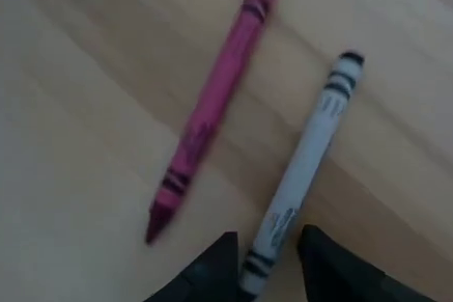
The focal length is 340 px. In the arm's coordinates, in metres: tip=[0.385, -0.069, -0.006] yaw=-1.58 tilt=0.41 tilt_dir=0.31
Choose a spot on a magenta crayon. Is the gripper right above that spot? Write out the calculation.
Magenta crayon: at (230, 64)
Where the gripper would land: (270, 243)
Offset right in the image ~ -0.013 m
Offset up in the image ~ 0.058 m
Image right, in the arm's axes = (cos(yaw), sin(yaw)) = (cos(-1.58), sin(-1.58)) = (-0.009, -1.000)
Image up, in the arm's axes = (-sin(yaw), cos(yaw)) = (1.000, -0.009)
Move = offset right * image right + offset up * image up = -0.013 * (-0.009, -1.000) + 0.058 * (1.000, -0.009) = (0.058, 0.012) m
Target = tip + move = (0.385, -0.069) + (0.058, 0.012) = (0.443, -0.057) m
Distance to move = sqrt(0.058**2 + 0.012**2) = 0.059 m
Lined up (within 0.02 m)? 0.059 >= 0.02, so no
